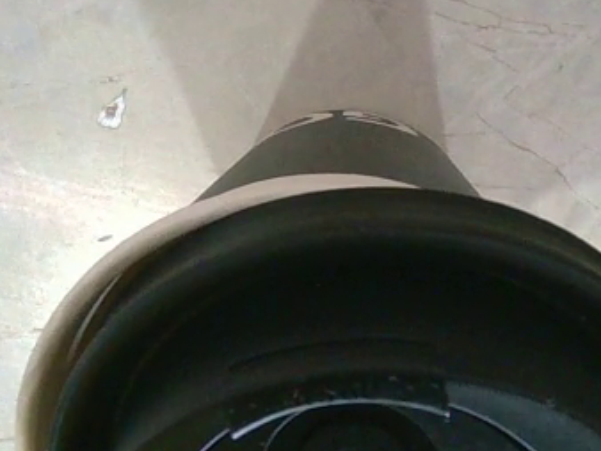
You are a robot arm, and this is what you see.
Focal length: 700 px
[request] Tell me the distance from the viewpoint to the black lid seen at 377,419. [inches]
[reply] Approx. 2.7 inches.
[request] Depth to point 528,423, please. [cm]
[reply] Approx. 6.3 centimeters.
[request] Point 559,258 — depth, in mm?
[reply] Approx. 72 millimeters.
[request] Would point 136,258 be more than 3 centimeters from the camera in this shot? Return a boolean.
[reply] True
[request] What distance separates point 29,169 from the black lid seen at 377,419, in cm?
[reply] Approx. 15.6 centimeters.
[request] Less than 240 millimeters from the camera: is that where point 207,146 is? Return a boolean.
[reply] True
